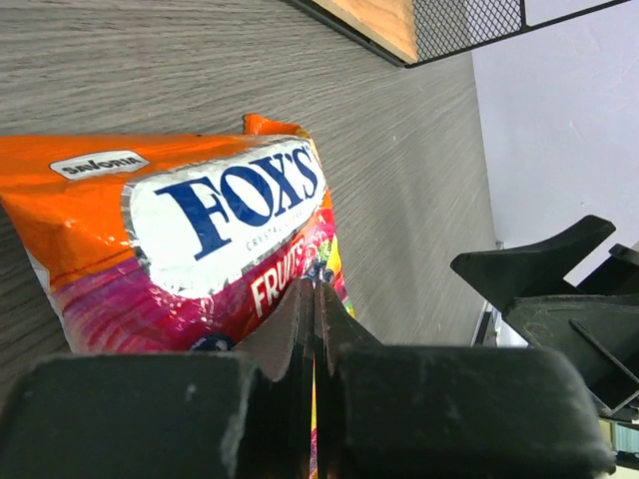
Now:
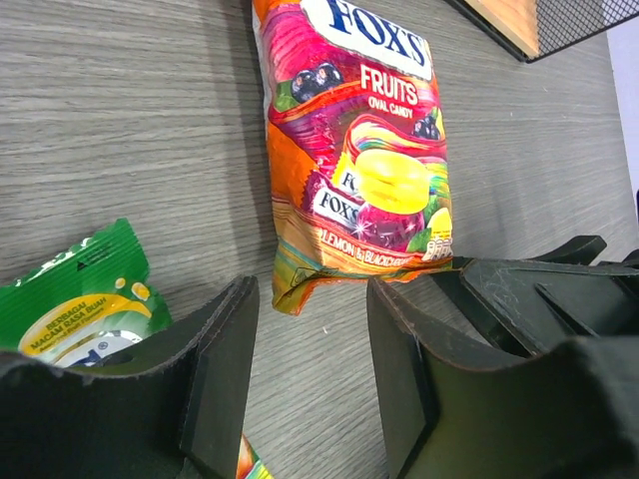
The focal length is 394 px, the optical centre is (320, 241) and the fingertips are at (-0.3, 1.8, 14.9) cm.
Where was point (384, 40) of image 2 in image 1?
[273, 203]
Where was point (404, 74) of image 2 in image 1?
[297, 232]
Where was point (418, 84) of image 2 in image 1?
[309, 226]
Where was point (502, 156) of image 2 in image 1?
[390, 194]
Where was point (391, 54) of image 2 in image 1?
[284, 219]
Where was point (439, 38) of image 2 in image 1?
[316, 79]
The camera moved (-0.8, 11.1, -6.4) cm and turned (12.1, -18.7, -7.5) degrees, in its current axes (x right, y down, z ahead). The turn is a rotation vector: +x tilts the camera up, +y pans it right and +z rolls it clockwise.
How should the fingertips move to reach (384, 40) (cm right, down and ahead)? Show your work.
Match in image 1: (273, 203)
Lens distortion: small
Corrected for the turn = (273, 203) rotated by (-12.1, 18.7, 7.5) degrees = (403, 290)
Shift in y = 290 - 40 = 250 px
Pixels from centre = 290 - 241 = 49 px
Depth = (focal length * move down - pixels from centre * move ahead) / shift = (394 * 11.1 - 49 * (-6.4)) / 250 = (4373.4 - (-313.6)) / 250 = 4687 / 250 = 18.7 cm
Right of the camera ≈ 3.1 cm
Down from the camera ≈ -9.7 cm
Offset = (right, down, depth) - fingertips = (3.1, -9.7, 18.7) - (-0.3, 1.8, 14.9) = (3.4, -11.5, 3.8) cm
Between the fingers? no
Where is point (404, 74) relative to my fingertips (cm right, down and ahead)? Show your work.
Match in image 1: (297, 232)
Lens distortion: small
Corrected for the turn = (297, 232) rotated by (-12.1, 18.7, 7.5) degrees = (425, 324)
Shift in y = 324 - 74 = 250 px
Pixels from centre = 324 - 241 = 83 px
Depth = (focal length * move down - pixels from centre * move ahead) / shift = (394 * 11.1 - 83 * (-6.4)) / 250 = (4373.4 - (-531.2)) / 250 = 4904.6 / 250 = 19.6 cm
Right of the camera = (x - centre x) * depth / focal length = (404 - 320) * 19.6 / 394 = 4.2 cm
Down from the camera = (y - centre y) * depth / focal length = (74 - 241) * 19.6 / 394 = -8.3 cm
Offset = (right, down, depth) - fingertips = (4.2, -8.3, 19.6) - (-0.3, 1.8, 14.9) = (4.5, -10.1, 4.7) cm
Between the fingers? no
